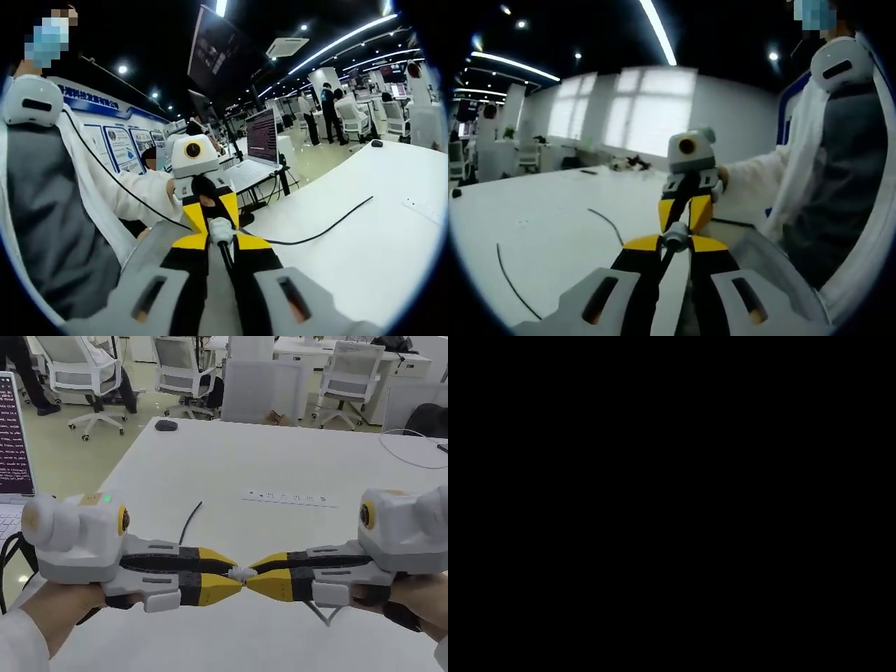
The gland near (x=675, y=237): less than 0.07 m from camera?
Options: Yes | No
No

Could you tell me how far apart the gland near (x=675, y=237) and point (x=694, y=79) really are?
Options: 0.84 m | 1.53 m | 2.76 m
2.76 m

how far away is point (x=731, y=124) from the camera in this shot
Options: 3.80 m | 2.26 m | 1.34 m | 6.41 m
2.26 m

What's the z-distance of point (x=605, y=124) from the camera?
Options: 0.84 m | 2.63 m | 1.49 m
2.63 m

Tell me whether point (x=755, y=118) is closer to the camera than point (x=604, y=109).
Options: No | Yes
Yes

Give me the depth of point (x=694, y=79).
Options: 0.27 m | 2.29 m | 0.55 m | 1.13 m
2.29 m

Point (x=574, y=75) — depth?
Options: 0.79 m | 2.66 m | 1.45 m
2.66 m

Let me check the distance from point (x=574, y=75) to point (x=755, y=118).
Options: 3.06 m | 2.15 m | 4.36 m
4.36 m

